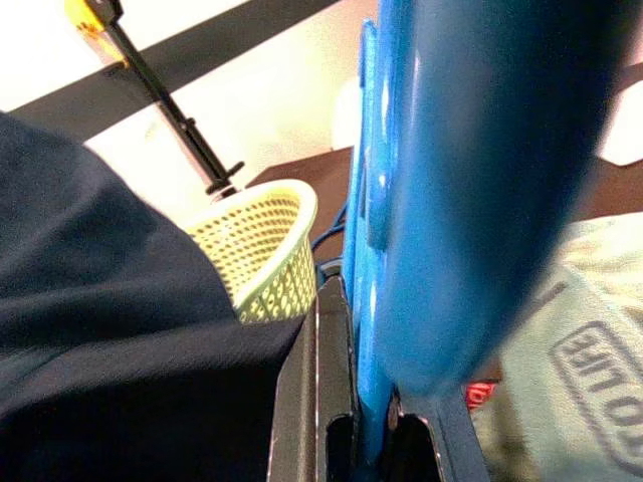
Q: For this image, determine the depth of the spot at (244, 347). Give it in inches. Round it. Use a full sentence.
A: The z-distance from the camera to the spot at (244, 347) is 4 inches.
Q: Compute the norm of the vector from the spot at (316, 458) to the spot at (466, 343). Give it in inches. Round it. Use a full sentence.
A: The spot at (316, 458) and the spot at (466, 343) sit about 1 inch from each other.
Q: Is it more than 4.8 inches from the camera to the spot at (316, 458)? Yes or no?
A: no
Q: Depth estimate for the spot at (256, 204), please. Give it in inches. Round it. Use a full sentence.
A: Looking through the camera, the spot at (256, 204) is about 19 inches away.
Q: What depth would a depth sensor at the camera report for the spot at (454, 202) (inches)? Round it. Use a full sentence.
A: The spot at (454, 202) appears at a camera distance of 2 inches.
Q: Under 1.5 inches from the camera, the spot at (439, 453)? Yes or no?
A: no
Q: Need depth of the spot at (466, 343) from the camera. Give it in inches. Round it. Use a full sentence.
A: From the viewpoint of this photo, the spot at (466, 343) is 2 inches away.
